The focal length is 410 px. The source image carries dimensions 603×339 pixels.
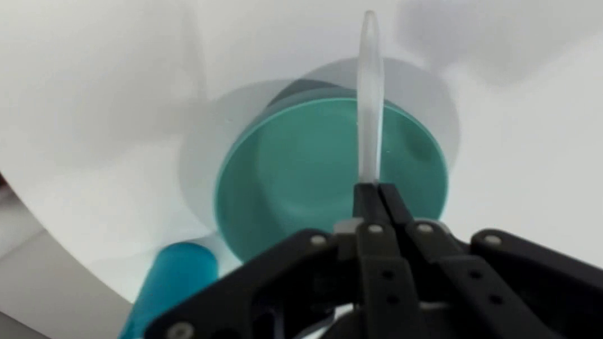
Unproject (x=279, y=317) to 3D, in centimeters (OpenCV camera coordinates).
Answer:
(-0.6, 3.9, 10.8)

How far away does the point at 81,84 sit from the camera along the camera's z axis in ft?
0.998

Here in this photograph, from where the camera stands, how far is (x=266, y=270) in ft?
0.349

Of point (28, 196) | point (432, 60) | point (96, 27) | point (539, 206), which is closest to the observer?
point (96, 27)

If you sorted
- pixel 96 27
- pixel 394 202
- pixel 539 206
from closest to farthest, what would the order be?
pixel 394 202, pixel 96 27, pixel 539 206

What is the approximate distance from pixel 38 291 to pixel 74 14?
759 mm

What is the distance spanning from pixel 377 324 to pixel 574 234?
444mm

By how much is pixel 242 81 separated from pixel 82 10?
0.116 m

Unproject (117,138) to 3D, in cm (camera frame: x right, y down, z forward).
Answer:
(-14.8, -2.5, 33.0)

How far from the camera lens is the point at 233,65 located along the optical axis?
307 millimetres

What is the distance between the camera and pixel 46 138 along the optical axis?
1.065 ft

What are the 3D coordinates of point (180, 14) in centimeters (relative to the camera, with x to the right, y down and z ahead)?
(-8.4, -10.8, 28.5)

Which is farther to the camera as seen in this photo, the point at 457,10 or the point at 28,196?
the point at 28,196

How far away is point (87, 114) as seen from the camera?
0.317 meters

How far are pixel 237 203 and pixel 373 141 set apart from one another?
0.177 m

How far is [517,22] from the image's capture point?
0.307 metres

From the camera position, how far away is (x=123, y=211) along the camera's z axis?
14.52 inches

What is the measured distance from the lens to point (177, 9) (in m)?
0.283

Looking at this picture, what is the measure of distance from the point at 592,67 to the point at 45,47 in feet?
1.359

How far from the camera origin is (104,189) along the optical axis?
0.355 metres

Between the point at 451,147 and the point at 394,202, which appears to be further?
the point at 451,147

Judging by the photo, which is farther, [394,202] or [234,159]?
[234,159]

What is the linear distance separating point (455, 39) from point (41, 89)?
31.0cm
